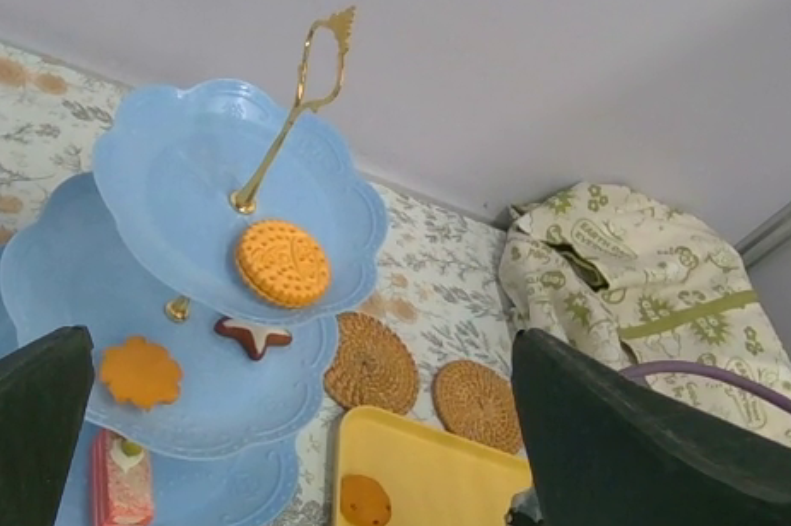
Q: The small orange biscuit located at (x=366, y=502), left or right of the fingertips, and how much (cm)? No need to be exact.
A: The side offset from the fingertips to the small orange biscuit located at (x=366, y=502) works out to 4 cm to the right.
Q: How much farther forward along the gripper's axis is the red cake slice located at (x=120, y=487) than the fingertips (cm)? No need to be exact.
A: The approach depth from the fingertips to the red cake slice located at (x=120, y=487) is about 8 cm.
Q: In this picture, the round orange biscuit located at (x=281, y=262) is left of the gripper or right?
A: With the gripper as reference, the round orange biscuit located at (x=281, y=262) sits to the left.
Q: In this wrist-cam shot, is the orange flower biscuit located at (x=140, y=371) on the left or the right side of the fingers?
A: Relative to the end effector, the orange flower biscuit located at (x=140, y=371) falls on the left.
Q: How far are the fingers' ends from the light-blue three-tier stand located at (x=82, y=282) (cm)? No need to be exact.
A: The light-blue three-tier stand located at (x=82, y=282) sits 30 cm from the gripper's fingertips.
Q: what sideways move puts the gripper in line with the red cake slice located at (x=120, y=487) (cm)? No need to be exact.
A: Centering the tool tip on the red cake slice located at (x=120, y=487) calls for a sideways translation of 11 cm to the left.
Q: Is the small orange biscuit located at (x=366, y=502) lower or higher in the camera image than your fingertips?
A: The small orange biscuit located at (x=366, y=502) is lower in the camera image.
